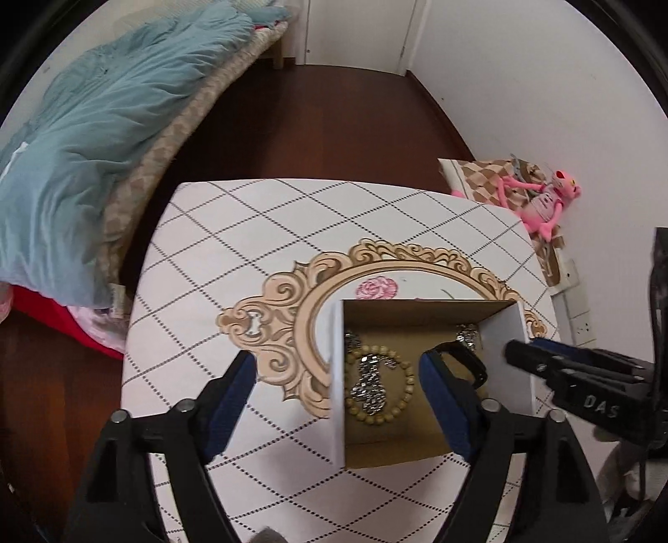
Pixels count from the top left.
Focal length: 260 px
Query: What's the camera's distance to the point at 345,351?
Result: 23.0 cm.
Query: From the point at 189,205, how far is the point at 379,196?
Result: 25.4 cm.
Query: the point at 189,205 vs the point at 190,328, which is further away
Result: The point at 189,205.
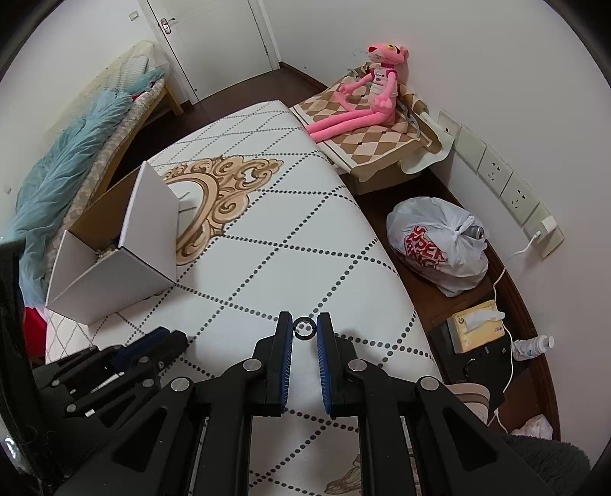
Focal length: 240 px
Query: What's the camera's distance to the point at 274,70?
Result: 175.2 cm.
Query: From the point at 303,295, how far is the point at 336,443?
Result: 10.4 cm.
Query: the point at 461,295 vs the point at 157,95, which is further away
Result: The point at 157,95.
